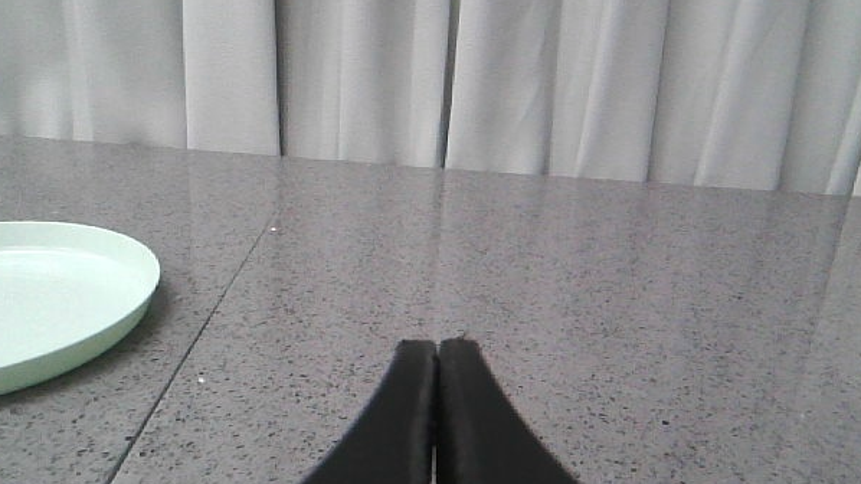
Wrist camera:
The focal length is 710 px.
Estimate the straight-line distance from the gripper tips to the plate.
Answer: 36.4 centimeters.
